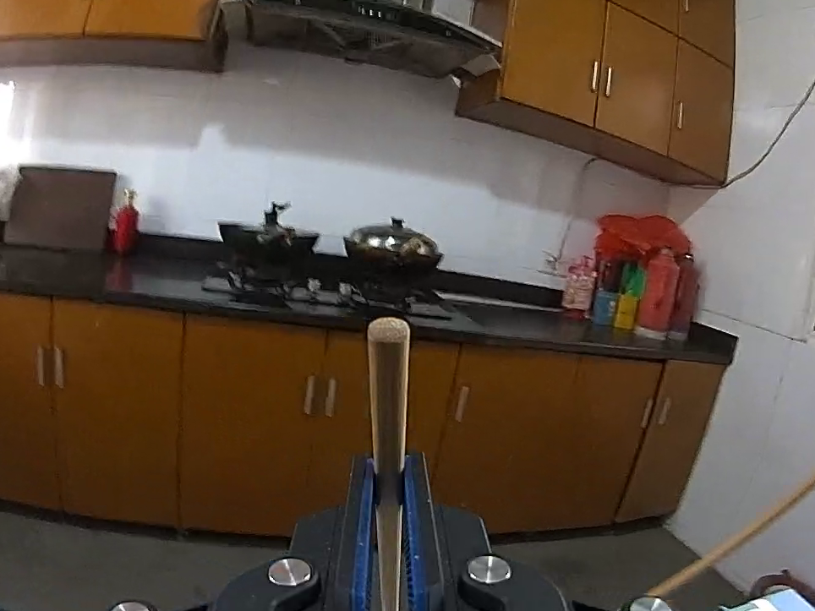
1. how far between the chopping board at [59, 206] and the pot at [392, 248]
(Unit: feet) Tell me briefly.
Straight line: 3.9 ft.
2. So how long's the pot at [392, 248]? (Unit: feet) Tell me briefly.
0.9 ft, roughly.
3. Give me the range from the camera to the pot at [392, 248]. (Unit: feet) Tell me briefly.
Around 5.1 ft.
4. Does the pot at [392, 248] surpass 0.3 ft in width? (yes/no)
yes
